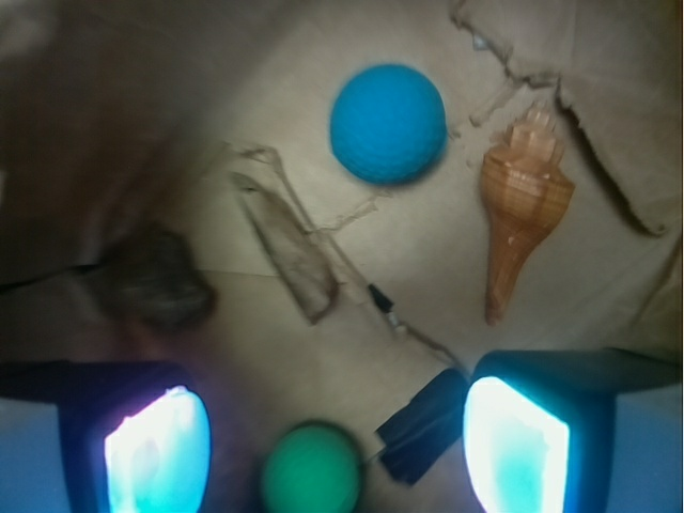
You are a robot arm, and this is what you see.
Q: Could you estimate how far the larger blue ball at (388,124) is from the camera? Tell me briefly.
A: Approximately 112 mm.
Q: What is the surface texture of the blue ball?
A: Finely dimpled or bumpy
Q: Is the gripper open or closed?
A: The gripper is open, with a wide gap between its two fingers.
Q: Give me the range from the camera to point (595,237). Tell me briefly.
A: Roughly 130 mm from the viewpoint.
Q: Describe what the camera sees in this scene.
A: The camera looks down at a tan, paper-like surface holding a few scattered items, including two coloured balls, a spiral shell, a dark lump and a strip of something dark. Thin twig-like or string-like pieces lie among them. Two brightly glowing gripper tips show at the bottom of the view.
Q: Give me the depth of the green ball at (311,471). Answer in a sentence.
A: It's about 131 mm away.
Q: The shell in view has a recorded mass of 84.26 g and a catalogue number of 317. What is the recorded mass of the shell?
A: 84.26 g
